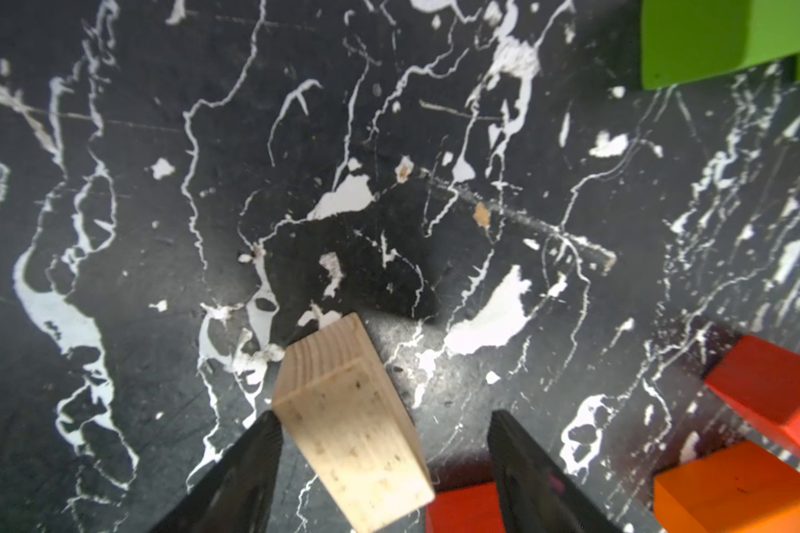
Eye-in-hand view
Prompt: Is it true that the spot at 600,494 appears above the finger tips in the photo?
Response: No.

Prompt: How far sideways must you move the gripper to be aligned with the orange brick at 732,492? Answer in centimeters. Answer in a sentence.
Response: Centering the tool tip on the orange brick at 732,492 calls for a sideways translation of 16.5 centimeters to the right.

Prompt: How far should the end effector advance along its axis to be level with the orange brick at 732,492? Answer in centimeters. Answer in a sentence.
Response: The orange brick at 732,492 lies ahead of the gripper tips, along the gripper axis, by 2.0 centimeters.

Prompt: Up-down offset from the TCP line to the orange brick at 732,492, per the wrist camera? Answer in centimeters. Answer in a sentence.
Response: The TCP, moving up or down in the tool frame to center on the orange brick at 732,492, needs to go 7.2 centimeters down.

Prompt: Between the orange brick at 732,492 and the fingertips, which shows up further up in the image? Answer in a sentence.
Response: In the image, the fingertips appear further up.

